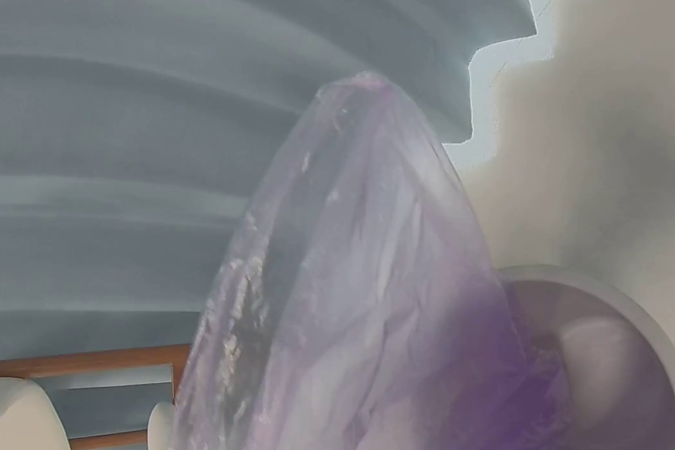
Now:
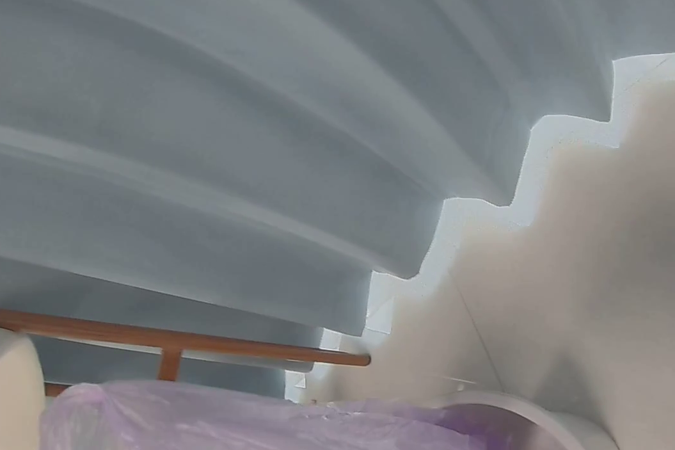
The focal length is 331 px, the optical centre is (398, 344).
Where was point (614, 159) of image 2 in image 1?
[555, 68]
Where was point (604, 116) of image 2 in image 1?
[530, 31]
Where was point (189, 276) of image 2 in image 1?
[183, 288]
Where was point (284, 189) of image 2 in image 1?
[252, 174]
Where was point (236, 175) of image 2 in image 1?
[204, 170]
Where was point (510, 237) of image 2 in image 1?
[481, 171]
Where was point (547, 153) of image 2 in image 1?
[492, 85]
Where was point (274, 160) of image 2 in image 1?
[236, 150]
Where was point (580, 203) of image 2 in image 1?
[536, 116]
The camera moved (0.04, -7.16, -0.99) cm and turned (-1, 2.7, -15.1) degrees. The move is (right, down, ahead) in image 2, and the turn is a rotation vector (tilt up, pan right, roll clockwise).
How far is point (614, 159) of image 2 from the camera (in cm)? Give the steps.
In image 1: (555, 68)
Lens distortion: too large to triangulate
Depth ~ 37.3 cm
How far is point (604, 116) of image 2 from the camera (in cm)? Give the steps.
In image 1: (530, 31)
Lens distortion: too large to triangulate
Depth ~ 36.0 cm
